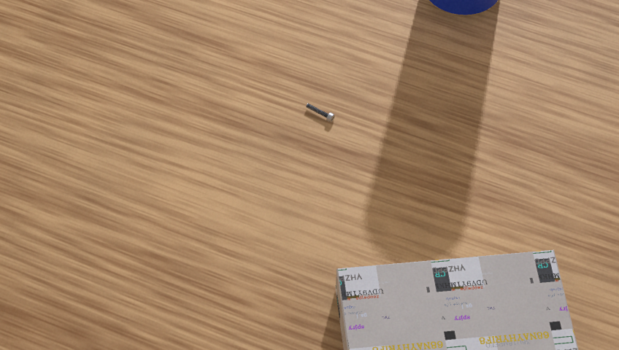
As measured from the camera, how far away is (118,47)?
0.916m

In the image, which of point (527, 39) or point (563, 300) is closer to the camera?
point (563, 300)

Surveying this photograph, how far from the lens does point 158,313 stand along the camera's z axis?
0.801 metres

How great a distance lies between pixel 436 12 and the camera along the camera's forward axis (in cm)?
93.6

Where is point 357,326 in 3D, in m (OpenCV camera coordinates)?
(0.026, 0.082, 0.769)

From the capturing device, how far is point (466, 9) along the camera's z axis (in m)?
0.923

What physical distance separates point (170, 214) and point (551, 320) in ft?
0.762

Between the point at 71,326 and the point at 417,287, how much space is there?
0.195m

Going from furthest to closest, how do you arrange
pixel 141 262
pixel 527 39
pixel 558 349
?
pixel 527 39 → pixel 141 262 → pixel 558 349

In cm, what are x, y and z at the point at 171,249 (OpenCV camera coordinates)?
(-8.1, 4.3, 82.6)

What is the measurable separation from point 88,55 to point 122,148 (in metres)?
0.080

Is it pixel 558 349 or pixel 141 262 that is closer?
pixel 558 349

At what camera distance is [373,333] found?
2.516 ft

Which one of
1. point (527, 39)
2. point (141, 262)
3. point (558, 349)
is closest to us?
point (558, 349)

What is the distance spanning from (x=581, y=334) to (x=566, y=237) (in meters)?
0.065

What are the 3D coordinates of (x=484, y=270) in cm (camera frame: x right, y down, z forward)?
(9.8, 5.4, 79.1)

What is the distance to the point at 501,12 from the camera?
0.936m

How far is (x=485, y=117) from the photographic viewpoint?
0.885 meters

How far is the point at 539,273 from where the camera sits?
0.790 m

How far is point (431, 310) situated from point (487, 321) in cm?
3.1

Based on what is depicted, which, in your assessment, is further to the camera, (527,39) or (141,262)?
(527,39)

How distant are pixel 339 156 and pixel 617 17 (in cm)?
21.8

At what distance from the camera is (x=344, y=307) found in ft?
2.547
